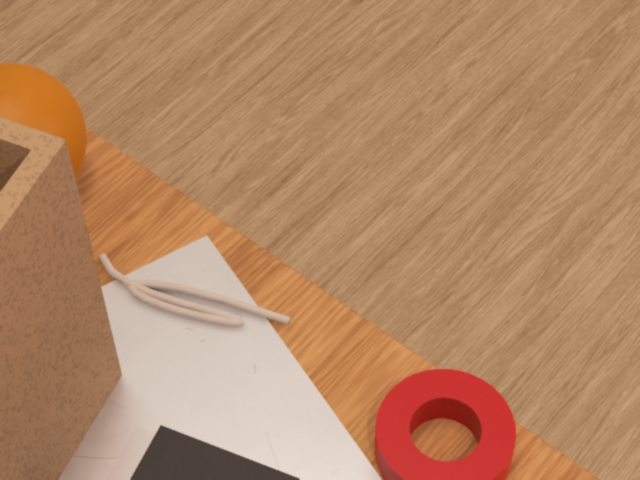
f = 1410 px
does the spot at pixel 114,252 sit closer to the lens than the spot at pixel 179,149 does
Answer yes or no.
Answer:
yes
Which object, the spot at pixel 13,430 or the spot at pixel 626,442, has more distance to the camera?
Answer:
As for the spot at pixel 13,430 and the spot at pixel 626,442, the farther away is the spot at pixel 626,442.
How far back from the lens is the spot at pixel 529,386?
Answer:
Judging by eye, the spot at pixel 529,386 is 166.3 centimeters from the camera.
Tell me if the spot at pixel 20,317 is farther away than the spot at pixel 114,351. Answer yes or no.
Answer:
no
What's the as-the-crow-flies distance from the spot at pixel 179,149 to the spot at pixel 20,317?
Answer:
Taking depth into account, the spot at pixel 179,149 and the spot at pixel 20,317 are 135.8 centimeters apart.
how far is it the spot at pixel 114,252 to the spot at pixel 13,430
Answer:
Taking depth into account, the spot at pixel 114,252 and the spot at pixel 13,430 are 15.7 centimeters apart.
